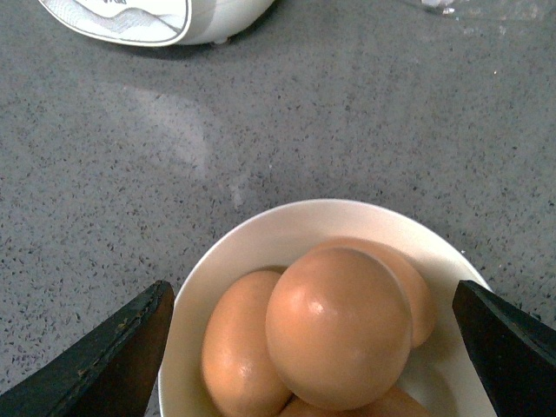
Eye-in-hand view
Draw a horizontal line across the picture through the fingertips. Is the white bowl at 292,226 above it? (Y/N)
Y.

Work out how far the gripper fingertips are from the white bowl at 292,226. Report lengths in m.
Approx. 0.048 m.

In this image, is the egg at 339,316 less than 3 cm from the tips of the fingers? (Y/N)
Y.

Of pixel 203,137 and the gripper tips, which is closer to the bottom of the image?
The gripper tips.

